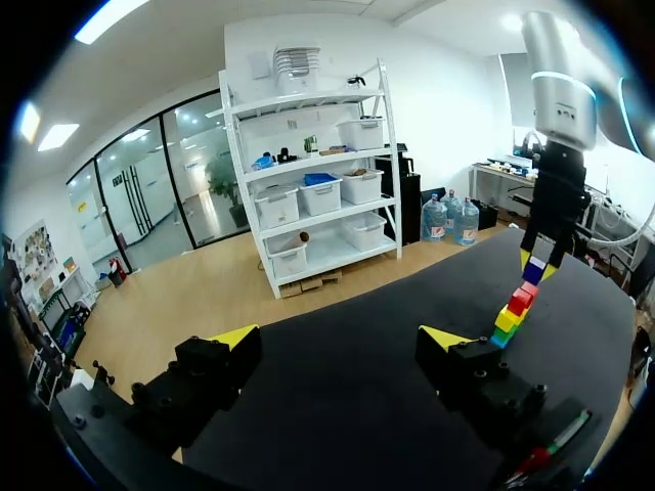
Distance of the surface at x=506, y=194 from the lens? I need it in m. No need to be exact.

2.3 m

Quick one: depth of the surface at x=292, y=219? I need it in m. No need to be exact.

1.4 m

Looking at this photo, what's the depth of the surface at x=213, y=174? I need it in m. No need to be exact.

2.4 m

Out of the surface at x=331, y=197 and the surface at x=413, y=257, which is closer in?

the surface at x=331, y=197

Is the surface at x=410, y=122 more distant from the camera than 0.92 m? (Y/N)

Y

